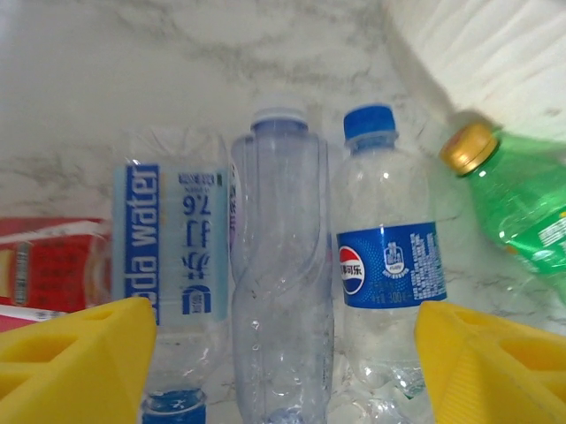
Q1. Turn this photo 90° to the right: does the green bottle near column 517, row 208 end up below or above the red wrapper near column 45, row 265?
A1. below

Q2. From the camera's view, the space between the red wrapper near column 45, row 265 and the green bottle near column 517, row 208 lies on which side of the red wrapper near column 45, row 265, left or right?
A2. right

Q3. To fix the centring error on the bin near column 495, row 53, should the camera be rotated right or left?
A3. right

